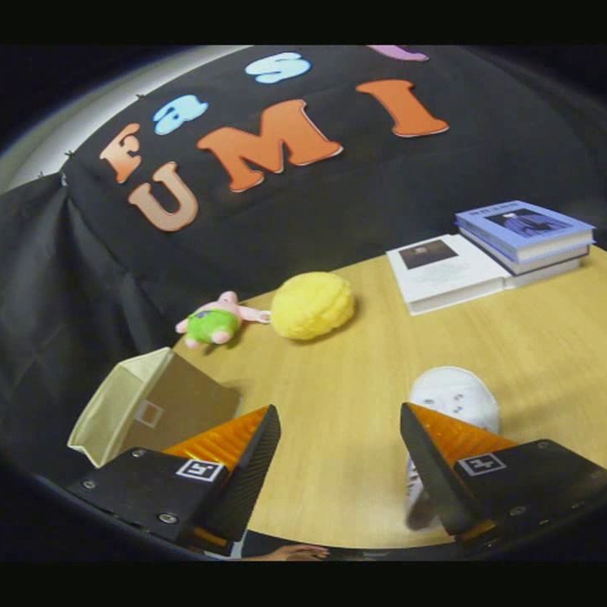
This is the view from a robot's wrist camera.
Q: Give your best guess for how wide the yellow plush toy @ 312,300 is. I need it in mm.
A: approx. 127 mm
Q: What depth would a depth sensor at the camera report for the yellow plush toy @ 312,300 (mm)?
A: approx. 390 mm
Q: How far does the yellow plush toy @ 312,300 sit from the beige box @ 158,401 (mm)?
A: approx. 257 mm
